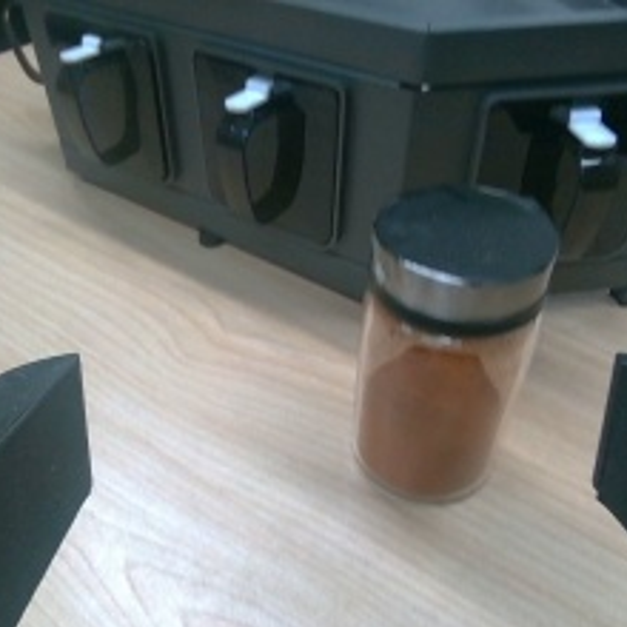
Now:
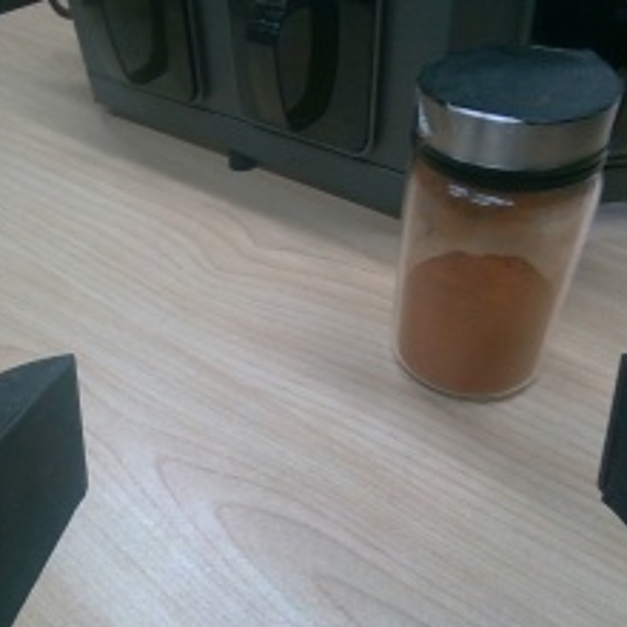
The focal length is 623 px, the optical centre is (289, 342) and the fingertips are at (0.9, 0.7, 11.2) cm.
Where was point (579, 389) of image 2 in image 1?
[526, 488]
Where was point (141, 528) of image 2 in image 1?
out of view
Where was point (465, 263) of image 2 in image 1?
[418, 386]
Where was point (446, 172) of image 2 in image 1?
[398, 313]
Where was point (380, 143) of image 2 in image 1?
[344, 236]
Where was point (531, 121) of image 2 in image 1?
[474, 281]
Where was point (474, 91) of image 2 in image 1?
[425, 244]
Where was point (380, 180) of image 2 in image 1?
[344, 271]
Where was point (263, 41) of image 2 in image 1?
[232, 146]
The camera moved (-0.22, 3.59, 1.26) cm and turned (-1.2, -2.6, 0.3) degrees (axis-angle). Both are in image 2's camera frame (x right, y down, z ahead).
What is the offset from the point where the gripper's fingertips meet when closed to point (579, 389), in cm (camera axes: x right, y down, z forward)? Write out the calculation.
Match in image 1: (526, 488)
Lens distortion: small
Without the rotation = (526, 488) rotated by (1.2, 2.6, -0.3) degrees = (558, 476)
Disparity in y = 476 - 389 = 87 px
Pixels from centre = 476 - 342 = 134 px
Depth = (focal length * move down - pixels from centre * move ahead) / disparity = (623 * 3.59 - 134 * 1.26) / 87 = (2236.57 - 168.84) / 87 = 2067.73 / 87 = 23.8 cm
Right of the camera = (x - centre x) * depth / focal length = (579 - 289) * 23.8 / 623 = 11.1 cm
Down from the camera = (y - centre y) * depth / focal length = (389 - 342) * 23.8 / 623 = 1.8 cm
Offset = (right, down, depth) - fingertips = (11.1, 1.8, 23.8) - (0.9, 0.7, 11.2) = (10.2, 1.1, 12.6) cm
Between the fingers? no
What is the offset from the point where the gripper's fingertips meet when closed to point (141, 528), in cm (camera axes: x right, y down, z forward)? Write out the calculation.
Match in image 1: out of view, so can't triangulate
Depth ~ 20.2 cm
Right of the camera = (x - centre x) * depth / focal length = (141 - 289) * 20.2 / 623 = -4.8 cm
Down from the camera = (y - centre y) * depth / focal length = (528 - 342) * 20.2 / 623 = 6.0 cm
Offset = (right, down, depth) - fingertips = (-4.8, 6.0, 20.2) - (0.9, 0.7, 11.2) = (-5.7, 5.3, 9.0) cm
Between the fingers? no
